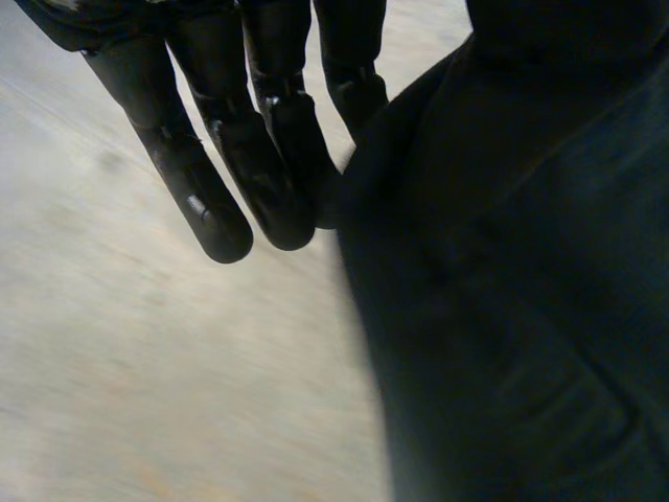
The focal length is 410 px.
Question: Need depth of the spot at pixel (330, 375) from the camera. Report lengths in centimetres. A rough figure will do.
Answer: approximately 58cm

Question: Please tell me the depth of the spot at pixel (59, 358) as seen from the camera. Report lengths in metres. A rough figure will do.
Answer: approximately 0.64m

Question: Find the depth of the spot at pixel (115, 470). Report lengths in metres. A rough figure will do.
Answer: approximately 0.58m

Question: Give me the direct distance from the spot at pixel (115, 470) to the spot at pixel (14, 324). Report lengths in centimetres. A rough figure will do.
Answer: approximately 30cm

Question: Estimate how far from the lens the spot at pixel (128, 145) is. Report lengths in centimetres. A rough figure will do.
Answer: approximately 78cm

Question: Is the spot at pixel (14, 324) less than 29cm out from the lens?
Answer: no

